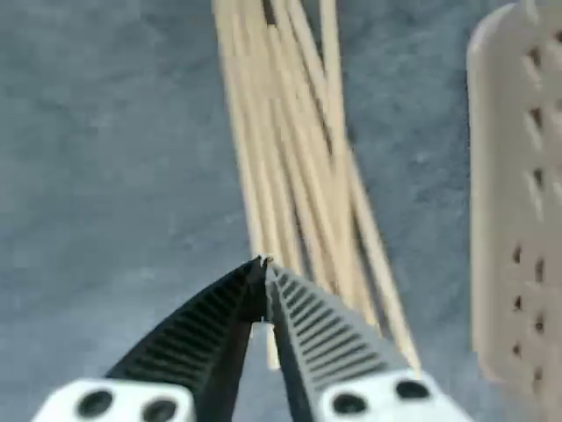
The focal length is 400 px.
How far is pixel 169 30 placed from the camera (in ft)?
0.60

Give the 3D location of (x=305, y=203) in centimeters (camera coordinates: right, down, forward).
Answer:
(1.4, -0.1, 17.6)

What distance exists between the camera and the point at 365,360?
0.09 m

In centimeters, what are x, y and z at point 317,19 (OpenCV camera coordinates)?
(1.9, -7.8, 16.9)

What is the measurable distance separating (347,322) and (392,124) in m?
0.09

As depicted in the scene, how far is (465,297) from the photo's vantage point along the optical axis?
17.0 centimetres

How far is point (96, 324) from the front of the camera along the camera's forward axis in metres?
0.19

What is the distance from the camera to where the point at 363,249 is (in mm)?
174

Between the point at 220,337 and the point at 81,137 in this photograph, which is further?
the point at 81,137

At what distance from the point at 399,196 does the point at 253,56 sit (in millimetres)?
87

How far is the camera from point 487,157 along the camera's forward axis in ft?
0.54

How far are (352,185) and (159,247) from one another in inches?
3.60

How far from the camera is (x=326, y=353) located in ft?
0.29

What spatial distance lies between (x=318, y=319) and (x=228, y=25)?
0.442 feet

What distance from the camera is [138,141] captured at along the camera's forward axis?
0.18 meters

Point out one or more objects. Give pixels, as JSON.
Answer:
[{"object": "basket wall", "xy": [519, 202]}]

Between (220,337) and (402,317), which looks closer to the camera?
(220,337)
